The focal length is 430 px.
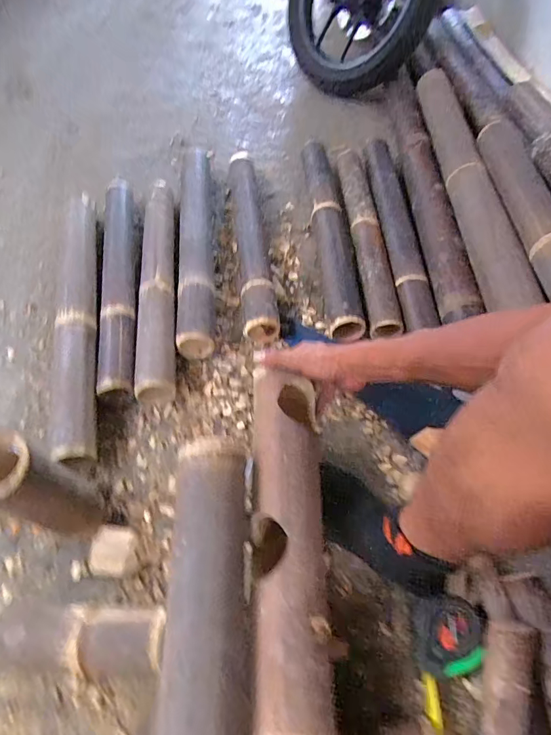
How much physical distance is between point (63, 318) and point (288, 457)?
447 mm

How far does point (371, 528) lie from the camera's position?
573 millimetres

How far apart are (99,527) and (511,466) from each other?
49.9 cm

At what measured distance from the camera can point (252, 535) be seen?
45.3 cm

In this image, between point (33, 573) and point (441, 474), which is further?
point (33, 573)

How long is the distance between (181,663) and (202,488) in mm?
155

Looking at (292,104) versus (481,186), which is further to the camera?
(292,104)

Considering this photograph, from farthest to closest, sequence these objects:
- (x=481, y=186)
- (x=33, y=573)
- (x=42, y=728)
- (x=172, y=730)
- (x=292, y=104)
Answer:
(x=292, y=104)
(x=481, y=186)
(x=33, y=573)
(x=42, y=728)
(x=172, y=730)

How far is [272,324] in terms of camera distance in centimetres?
73.5

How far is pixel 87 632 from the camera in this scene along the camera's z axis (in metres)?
0.46

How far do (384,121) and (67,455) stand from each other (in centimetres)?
123.0

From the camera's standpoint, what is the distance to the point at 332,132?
123.3 centimetres

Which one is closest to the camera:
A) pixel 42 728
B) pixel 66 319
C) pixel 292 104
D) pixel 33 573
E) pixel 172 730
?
pixel 172 730

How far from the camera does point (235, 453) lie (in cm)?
48.7

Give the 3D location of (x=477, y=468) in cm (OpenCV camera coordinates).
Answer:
(14.0, 7.0, 29.8)

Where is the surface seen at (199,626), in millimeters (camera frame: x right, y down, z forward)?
(-71, 239, 396)

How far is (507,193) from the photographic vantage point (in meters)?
0.73

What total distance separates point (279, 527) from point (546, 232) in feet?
1.99

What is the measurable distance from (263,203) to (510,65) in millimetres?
642

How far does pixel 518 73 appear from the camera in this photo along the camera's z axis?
99.7 centimetres

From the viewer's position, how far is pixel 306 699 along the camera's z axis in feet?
1.24

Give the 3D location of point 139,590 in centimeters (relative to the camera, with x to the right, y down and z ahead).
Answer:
(-16.9, 27.6, 53.2)

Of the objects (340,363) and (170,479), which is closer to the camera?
(340,363)
